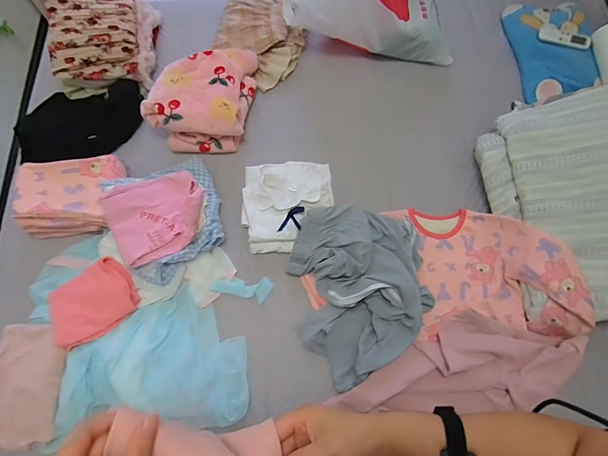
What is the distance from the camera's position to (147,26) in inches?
41.67

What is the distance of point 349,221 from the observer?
0.87m

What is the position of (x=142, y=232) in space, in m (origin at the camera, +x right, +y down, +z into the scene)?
(-0.401, 0.010, 0.840)

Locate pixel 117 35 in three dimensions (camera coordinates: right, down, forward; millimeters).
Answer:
(-543, -559, 983)

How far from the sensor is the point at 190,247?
34.39 inches

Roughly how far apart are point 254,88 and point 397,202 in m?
0.56

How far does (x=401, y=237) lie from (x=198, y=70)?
724mm

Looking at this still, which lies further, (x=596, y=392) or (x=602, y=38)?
(x=602, y=38)

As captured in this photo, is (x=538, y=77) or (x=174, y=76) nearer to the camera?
(x=174, y=76)

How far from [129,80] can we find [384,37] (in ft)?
2.54

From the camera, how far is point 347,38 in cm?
102.9

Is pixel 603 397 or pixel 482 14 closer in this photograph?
pixel 603 397

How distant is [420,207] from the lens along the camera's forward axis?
1.00m

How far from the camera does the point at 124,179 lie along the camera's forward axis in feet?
2.93

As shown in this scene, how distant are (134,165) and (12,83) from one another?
1.18 meters

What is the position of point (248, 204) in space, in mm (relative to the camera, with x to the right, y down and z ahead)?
(-151, -65, 915)

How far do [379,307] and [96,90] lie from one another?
3.394ft

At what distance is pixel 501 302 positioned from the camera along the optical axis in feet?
2.81

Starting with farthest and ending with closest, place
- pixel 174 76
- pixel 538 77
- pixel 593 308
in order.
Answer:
pixel 538 77, pixel 174 76, pixel 593 308

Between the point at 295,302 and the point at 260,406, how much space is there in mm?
250

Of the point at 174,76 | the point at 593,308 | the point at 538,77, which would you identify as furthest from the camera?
the point at 538,77

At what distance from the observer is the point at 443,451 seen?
1.148 feet

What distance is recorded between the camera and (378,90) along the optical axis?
44.75 inches
